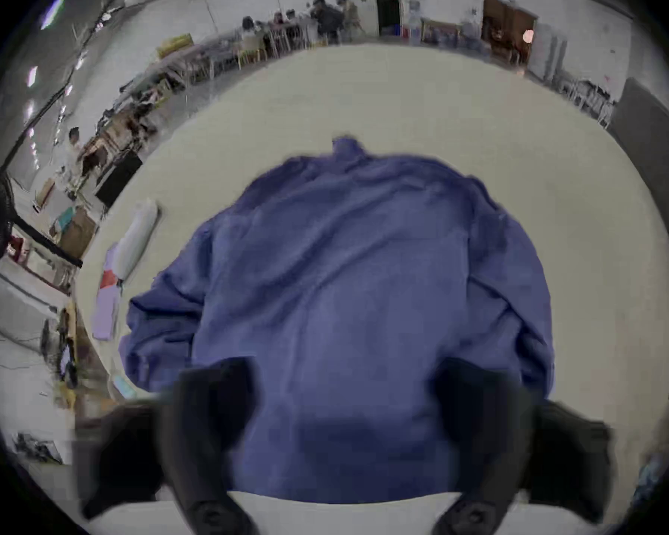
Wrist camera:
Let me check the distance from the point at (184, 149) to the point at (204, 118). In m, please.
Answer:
0.148 m
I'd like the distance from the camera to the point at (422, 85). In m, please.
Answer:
0.308 m
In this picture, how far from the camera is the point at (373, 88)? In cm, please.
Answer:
31.6 cm
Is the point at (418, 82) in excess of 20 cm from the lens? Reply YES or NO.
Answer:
YES
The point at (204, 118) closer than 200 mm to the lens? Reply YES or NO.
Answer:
NO
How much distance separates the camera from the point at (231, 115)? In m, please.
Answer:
0.361 m
